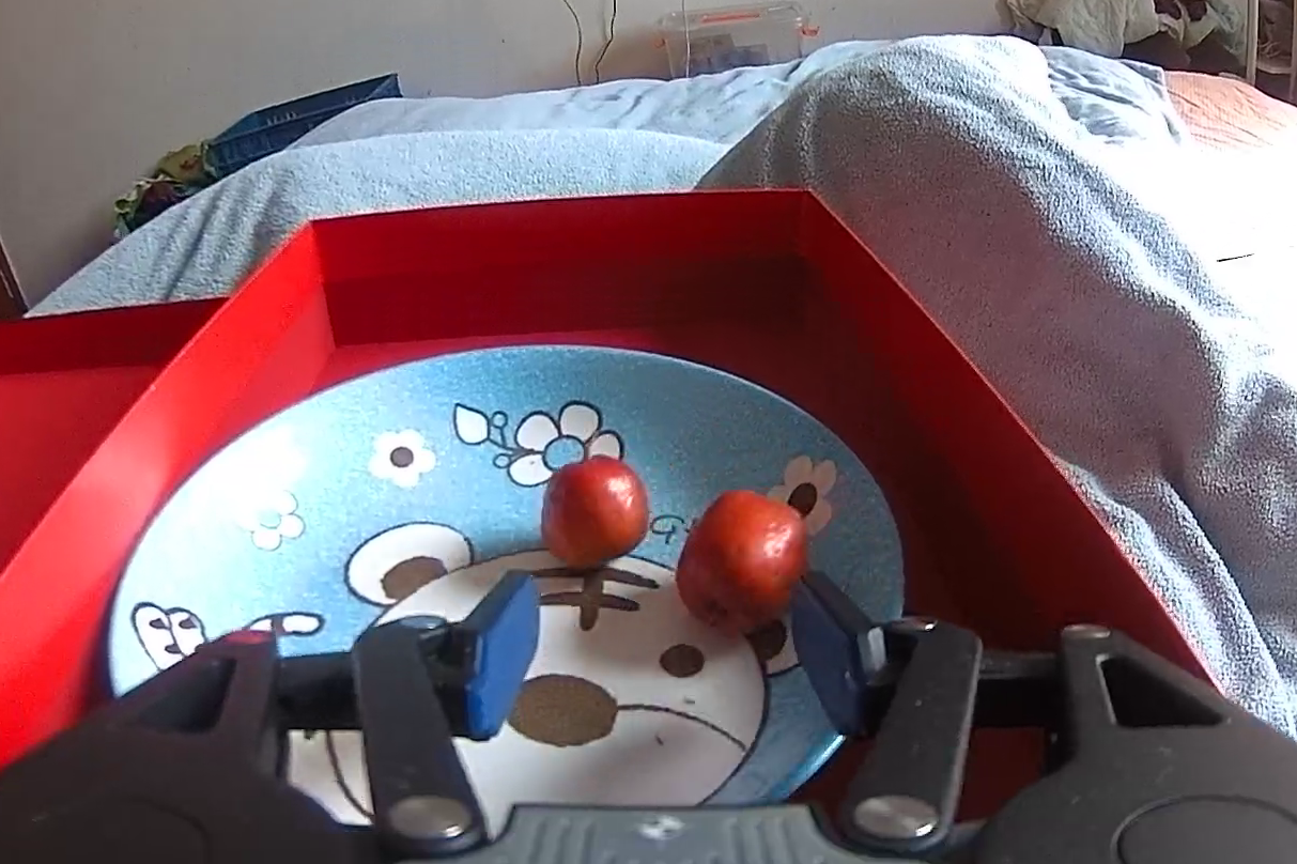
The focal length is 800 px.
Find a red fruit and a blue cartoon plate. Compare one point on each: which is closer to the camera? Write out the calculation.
Red fruit: at (744, 559), depth: about 18.2 cm
Blue cartoon plate: at (387, 496), depth: about 25.1 cm
Compare the depths: 18.2 < 25.1
Closer to the camera: red fruit
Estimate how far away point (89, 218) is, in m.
1.94
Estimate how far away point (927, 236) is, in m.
0.34
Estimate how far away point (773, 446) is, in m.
0.24
